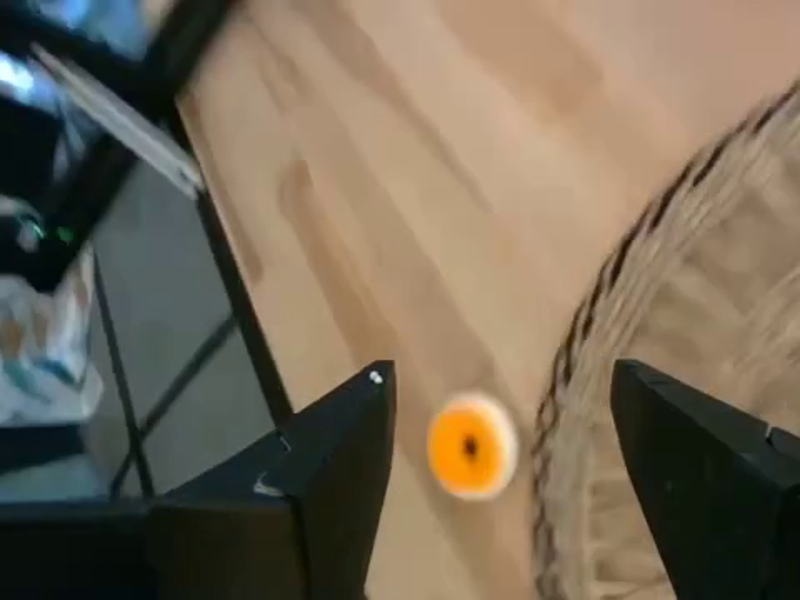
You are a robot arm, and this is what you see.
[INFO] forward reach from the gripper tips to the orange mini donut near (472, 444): 129 millimeters
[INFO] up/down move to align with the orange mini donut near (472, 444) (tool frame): down: 106 millimeters
